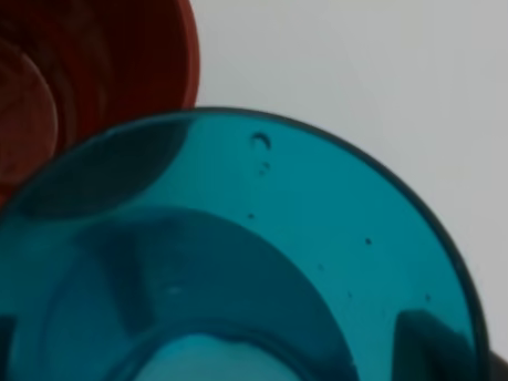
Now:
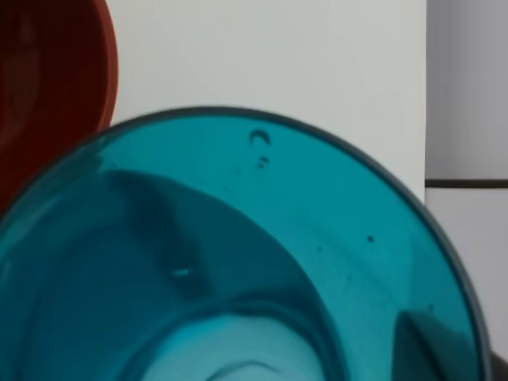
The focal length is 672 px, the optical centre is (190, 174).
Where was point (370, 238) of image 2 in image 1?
moved
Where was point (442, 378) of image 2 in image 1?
on the gripper
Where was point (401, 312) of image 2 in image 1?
on the gripper
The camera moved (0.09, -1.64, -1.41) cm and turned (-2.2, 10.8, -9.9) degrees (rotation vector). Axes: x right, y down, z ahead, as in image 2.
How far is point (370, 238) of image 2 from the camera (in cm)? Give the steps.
Same point in image 1: it moved, so can't triangulate
Depth ≈ 12.1 cm
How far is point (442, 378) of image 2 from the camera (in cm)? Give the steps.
Same point in image 1: it moves with the camera, so can't triangulate
Depth ≈ 9.8 cm
